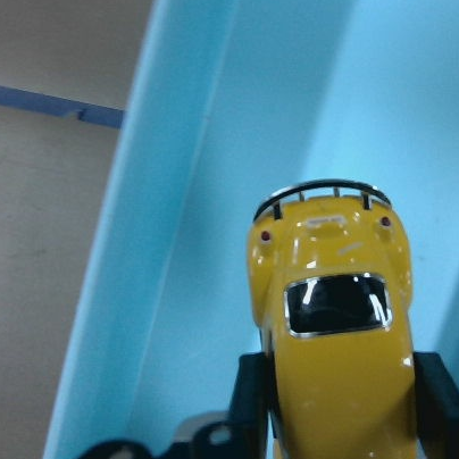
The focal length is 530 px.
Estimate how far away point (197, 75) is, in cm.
24.7
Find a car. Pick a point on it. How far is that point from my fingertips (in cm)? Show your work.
Where the fingertips would meet: at (338, 384), depth: about 16.0 cm
Car: at (328, 259), depth: about 14.0 cm
Forward = object depth - fingertip depth = 14.0 - 16.0 = -2.0 cm
Right of the fingertips: about -0.4 cm
Down from the fingertips: about -4.0 cm
Total distance = sqrt(forward^2 + right^2 + down^2) = sqrt((-2.0)^2 + (-0.4)^2 + (-4.0)^2) = 4.5 cm
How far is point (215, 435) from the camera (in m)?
0.111
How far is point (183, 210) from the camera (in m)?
0.282
